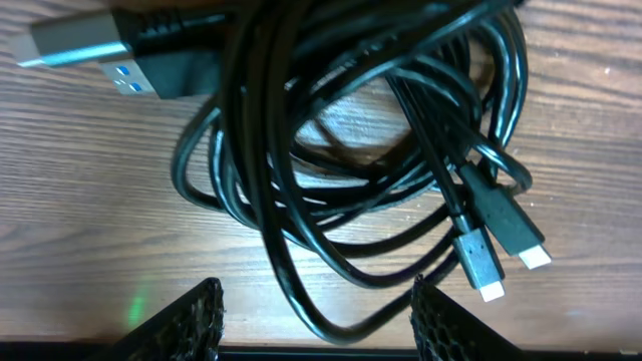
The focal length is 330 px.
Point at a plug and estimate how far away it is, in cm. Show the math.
Position in the image: (509, 224)
Endpoints: (463, 166), (542, 265)
Apparent span = √((542 - 463)² + (265 - 166)²) = 127 px
Physical span ≈ 4.1 cm
Depth = focal length · physical span / apparent span = 330 · 4.1 / 127 = 10.7 cm
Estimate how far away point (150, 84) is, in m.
0.097
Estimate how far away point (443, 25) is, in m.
0.067
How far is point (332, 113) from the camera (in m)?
0.125
